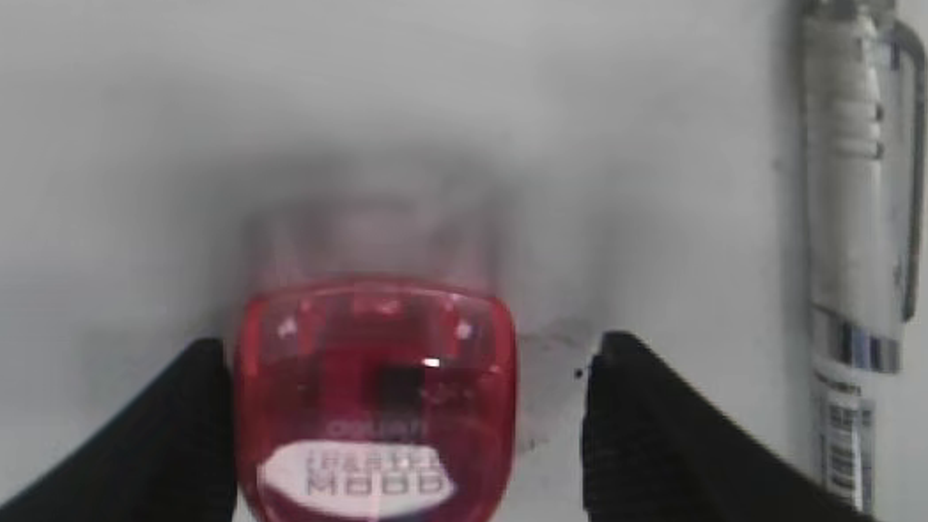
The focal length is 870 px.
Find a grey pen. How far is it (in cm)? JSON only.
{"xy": [865, 61], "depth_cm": 10.8}
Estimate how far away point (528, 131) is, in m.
0.12
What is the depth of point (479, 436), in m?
0.12
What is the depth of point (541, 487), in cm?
13.9
